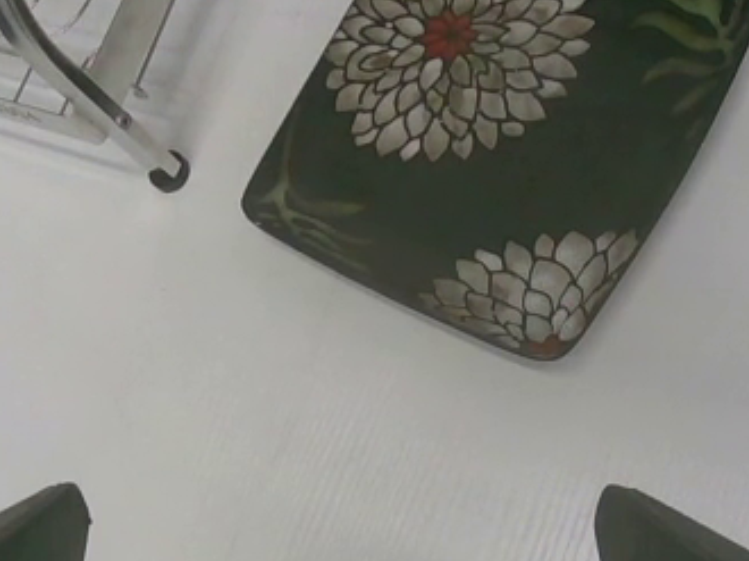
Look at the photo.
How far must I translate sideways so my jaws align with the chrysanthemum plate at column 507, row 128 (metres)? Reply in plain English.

It's 0.08 m to the right.

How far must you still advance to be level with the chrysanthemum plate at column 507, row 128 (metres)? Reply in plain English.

0.29 m more.

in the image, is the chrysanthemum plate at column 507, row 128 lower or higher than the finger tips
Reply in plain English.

In the image, the chrysanthemum plate at column 507, row 128 appears higher than the finger tips.

